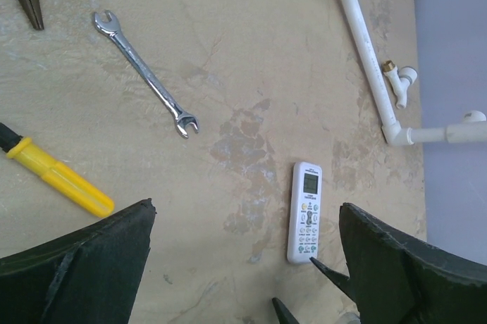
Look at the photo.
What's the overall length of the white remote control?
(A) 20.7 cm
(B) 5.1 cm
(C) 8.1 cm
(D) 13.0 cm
D

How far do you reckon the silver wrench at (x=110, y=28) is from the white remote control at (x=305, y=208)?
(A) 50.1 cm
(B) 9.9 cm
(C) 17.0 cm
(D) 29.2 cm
D

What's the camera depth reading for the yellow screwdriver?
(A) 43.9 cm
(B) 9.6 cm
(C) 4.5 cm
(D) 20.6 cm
D

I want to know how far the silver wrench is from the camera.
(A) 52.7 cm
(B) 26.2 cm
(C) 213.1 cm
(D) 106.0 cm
B

